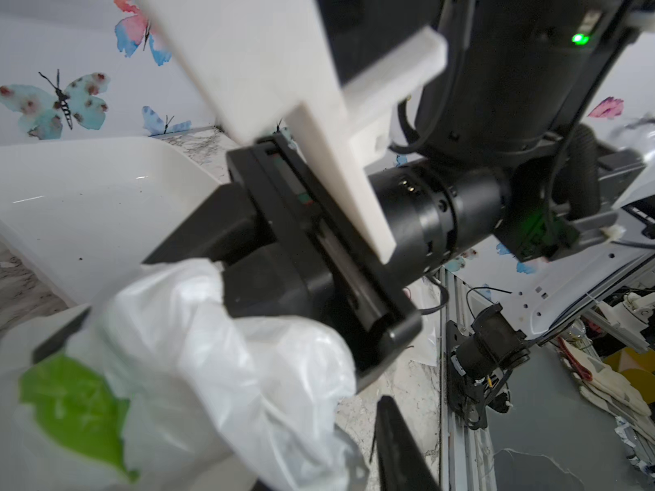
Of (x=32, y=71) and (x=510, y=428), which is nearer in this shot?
(x=32, y=71)

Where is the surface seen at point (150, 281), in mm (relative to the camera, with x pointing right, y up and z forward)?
(-41, -8, 67)

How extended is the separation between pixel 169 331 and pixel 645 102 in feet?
2.67

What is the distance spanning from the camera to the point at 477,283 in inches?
30.66

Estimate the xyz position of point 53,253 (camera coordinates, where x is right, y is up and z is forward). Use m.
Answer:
(-0.324, -0.009, 0.345)

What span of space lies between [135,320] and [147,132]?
0.69 m

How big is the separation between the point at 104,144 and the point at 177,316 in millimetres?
480

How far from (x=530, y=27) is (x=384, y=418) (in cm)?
11.5

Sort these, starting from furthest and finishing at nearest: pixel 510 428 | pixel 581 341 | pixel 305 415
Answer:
pixel 581 341, pixel 510 428, pixel 305 415

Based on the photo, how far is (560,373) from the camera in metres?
0.65

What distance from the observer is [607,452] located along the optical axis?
0.53m

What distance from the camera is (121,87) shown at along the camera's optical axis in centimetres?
52.3

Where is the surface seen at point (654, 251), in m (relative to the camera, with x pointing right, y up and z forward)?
(0.366, -0.006, 0.287)

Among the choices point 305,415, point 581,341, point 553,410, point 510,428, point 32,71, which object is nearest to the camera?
point 305,415

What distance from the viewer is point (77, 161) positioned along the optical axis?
1.312 feet

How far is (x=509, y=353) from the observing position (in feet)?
1.31

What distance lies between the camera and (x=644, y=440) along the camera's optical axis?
612mm

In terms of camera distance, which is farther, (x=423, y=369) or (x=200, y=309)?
(x=423, y=369)

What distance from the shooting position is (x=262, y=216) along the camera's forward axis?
0.10 metres

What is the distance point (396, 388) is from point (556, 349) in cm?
61.6

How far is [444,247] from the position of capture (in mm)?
123

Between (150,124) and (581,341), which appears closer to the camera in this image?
(150,124)

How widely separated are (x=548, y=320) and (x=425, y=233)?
0.38m
